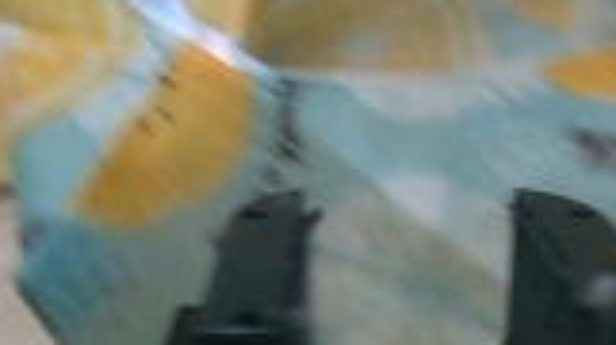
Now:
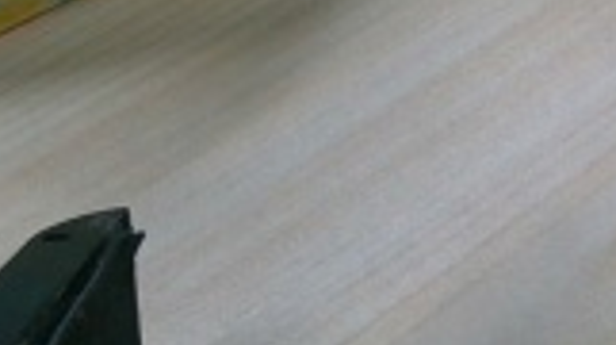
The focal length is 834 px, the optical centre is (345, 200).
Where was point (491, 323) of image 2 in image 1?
out of view
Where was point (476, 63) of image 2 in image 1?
out of view
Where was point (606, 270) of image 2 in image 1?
out of view
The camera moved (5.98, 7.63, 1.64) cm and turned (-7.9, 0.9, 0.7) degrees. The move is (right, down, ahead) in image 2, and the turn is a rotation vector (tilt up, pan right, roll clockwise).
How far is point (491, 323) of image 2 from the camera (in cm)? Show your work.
Same point in image 1: out of view, so can't triangulate
Depth by eye ≈ 12.8 cm
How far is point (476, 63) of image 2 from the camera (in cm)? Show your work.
Same point in image 1: out of view, so can't triangulate
Depth by eye ≈ 14.7 cm
